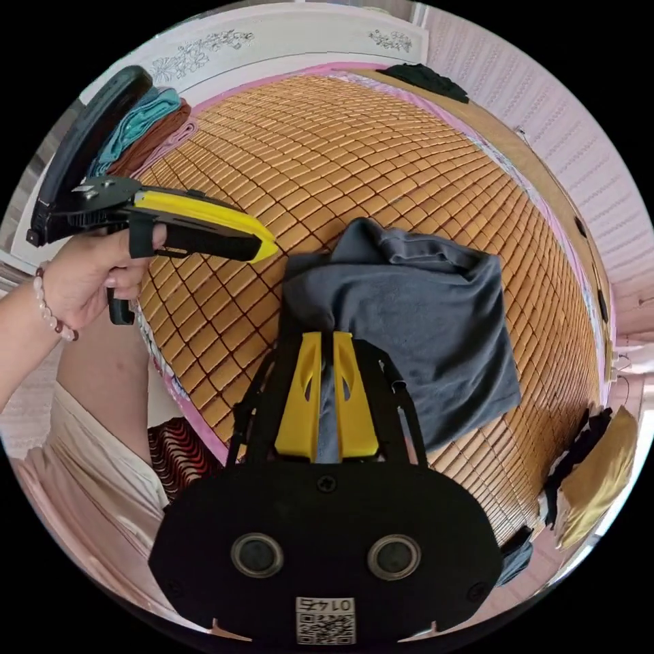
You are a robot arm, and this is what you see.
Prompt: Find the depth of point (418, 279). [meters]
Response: 0.176

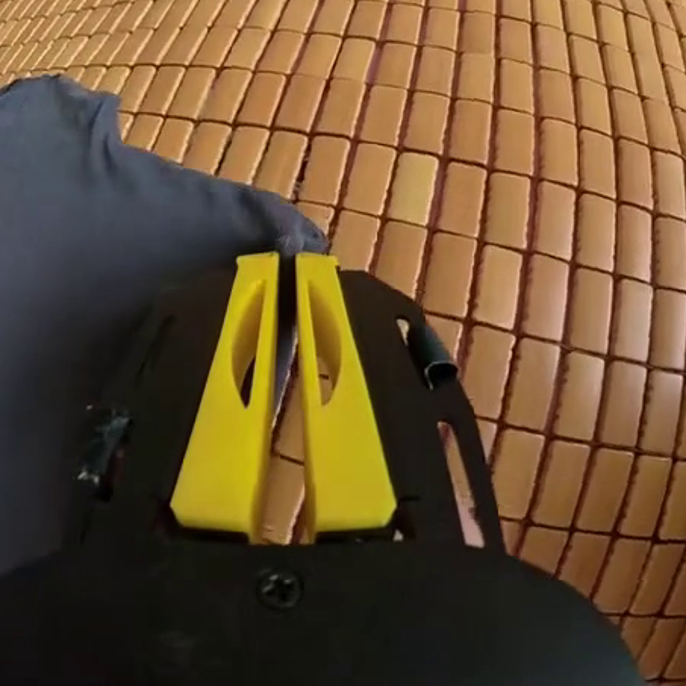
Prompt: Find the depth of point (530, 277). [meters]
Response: 0.180

